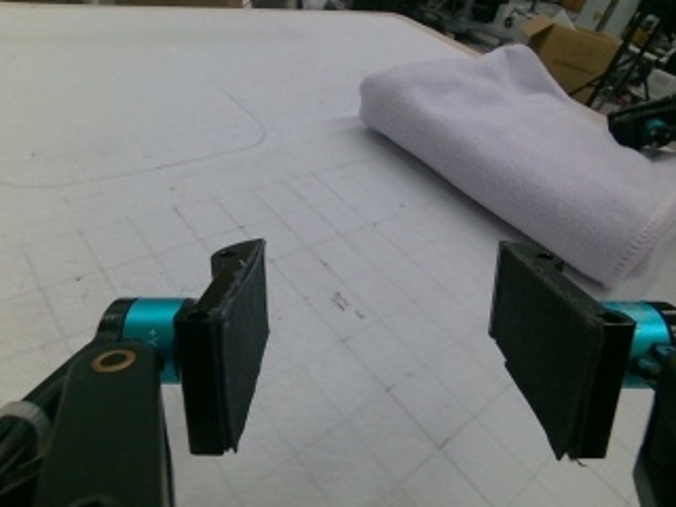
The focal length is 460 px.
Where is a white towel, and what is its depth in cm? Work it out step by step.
Pixel: (480, 113)
Edges: (403, 65), (669, 231)
Apparent size = sqrt((669 - 403)^2 + (231 - 65)^2) = 314 px
True size: about 17.2 cm
Distance from the camera = focal length * true size / apparent size = 460 * 17.2 / 314 = 25.2 cm
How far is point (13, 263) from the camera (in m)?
0.162
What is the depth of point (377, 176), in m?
0.263
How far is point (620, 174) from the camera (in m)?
0.248
